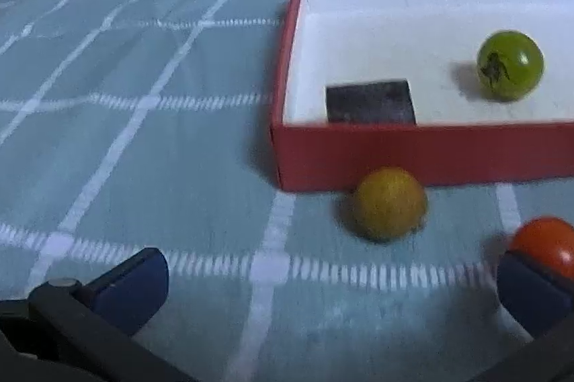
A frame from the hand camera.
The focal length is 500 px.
<question>Please work out how wide the small yellow-brown round fruit near (390, 205) is.
(1) 26 mm
(2) 48 mm</question>
<answer>(1)</answer>
<question>which is nearer, the small red tomato near (550, 241) or the green tomato near (509, 59)
(1) the small red tomato
(2) the green tomato</question>
<answer>(1)</answer>
<question>Measure how far the small red tomato near (550, 241) and the green tomato near (509, 59) are from each other.
(1) 106 mm
(2) 190 mm</question>
<answer>(1)</answer>
